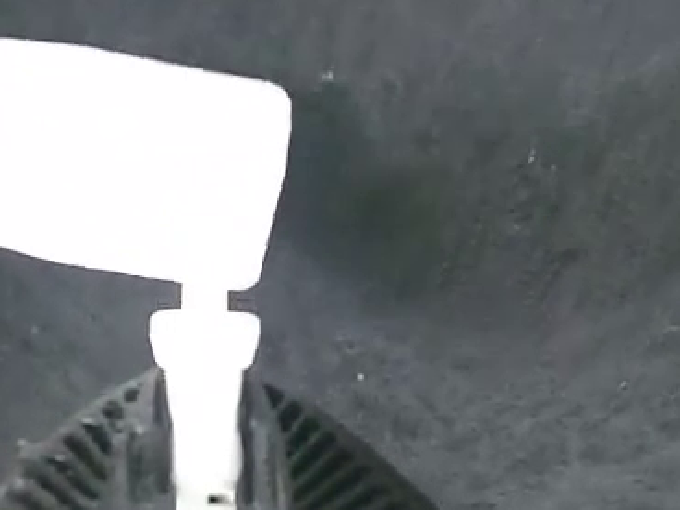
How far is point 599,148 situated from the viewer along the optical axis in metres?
0.139

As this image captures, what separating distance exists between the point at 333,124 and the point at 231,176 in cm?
2.2

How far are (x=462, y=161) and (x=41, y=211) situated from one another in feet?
0.222

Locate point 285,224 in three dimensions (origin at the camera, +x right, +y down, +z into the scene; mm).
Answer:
(-10, -5, 148)

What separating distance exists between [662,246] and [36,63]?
4.22 inches

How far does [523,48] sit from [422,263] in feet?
0.139

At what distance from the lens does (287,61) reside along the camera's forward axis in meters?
0.129

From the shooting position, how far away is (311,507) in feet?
0.329

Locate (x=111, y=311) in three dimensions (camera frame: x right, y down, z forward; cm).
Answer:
(-4.5, 1.1, 16.2)

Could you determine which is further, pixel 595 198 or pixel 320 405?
pixel 320 405

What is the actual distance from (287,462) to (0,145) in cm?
6.2

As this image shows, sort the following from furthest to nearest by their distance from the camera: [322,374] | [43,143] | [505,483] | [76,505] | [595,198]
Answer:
[505,483] > [322,374] > [595,198] > [43,143] > [76,505]

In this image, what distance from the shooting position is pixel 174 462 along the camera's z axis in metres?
0.126

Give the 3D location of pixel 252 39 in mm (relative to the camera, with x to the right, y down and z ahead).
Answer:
(-13, -32, 127)

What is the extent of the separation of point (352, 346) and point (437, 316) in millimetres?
18

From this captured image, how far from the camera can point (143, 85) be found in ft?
0.395

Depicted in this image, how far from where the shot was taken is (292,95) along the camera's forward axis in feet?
0.435

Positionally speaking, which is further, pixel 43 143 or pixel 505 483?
pixel 505 483

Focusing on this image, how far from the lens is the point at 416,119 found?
135 mm

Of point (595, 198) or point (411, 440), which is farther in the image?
point (411, 440)

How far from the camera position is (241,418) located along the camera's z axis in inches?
5.01

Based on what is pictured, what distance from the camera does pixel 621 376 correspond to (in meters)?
0.171

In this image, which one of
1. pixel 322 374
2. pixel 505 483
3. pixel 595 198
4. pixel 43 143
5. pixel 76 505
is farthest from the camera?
pixel 505 483
